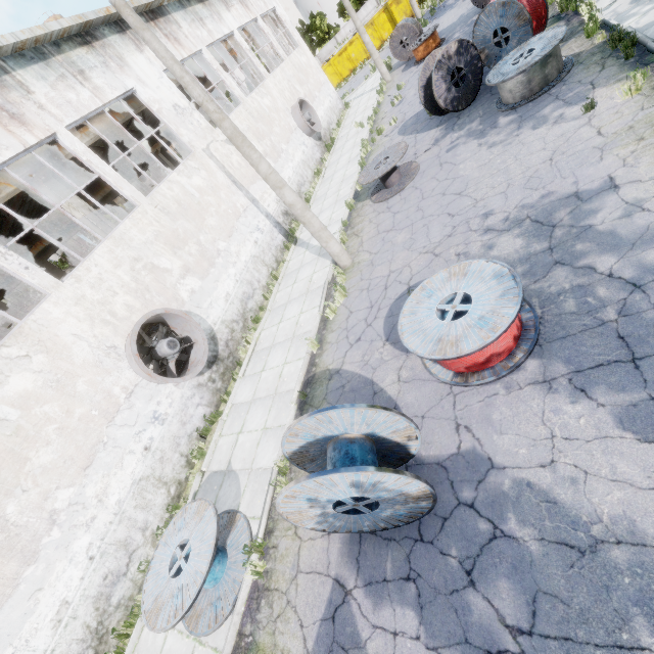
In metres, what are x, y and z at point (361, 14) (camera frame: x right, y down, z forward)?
(4.04, -36.84, 38.59)

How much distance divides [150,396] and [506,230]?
9.86 metres

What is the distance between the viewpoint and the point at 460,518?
14.4 feet

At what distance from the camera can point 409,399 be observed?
6.06 meters

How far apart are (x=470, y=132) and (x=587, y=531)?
37.2ft

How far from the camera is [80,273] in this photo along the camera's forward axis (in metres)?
8.66

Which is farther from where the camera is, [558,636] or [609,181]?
[609,181]

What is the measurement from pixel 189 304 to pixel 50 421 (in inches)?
191

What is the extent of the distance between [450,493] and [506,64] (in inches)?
476

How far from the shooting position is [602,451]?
386cm

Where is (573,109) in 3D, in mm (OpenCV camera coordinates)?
(6011, -5289, 7965)

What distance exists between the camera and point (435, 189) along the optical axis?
9.96 metres

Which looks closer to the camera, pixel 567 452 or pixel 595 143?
pixel 567 452

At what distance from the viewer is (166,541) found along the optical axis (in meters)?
6.79

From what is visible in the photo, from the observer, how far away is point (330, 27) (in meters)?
48.7

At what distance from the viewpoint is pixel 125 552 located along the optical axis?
7.68 m

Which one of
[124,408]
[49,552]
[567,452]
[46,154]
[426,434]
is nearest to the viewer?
[567,452]

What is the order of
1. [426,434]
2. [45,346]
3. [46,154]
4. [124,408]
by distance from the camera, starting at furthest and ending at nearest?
[46,154]
[124,408]
[45,346]
[426,434]

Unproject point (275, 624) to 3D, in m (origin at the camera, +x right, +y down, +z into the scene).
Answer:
(-0.81, 4.70, 5.16)

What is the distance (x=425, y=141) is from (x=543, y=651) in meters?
14.1

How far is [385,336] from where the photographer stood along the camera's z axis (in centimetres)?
749

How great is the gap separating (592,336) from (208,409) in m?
9.72

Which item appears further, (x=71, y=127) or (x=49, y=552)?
(x=71, y=127)
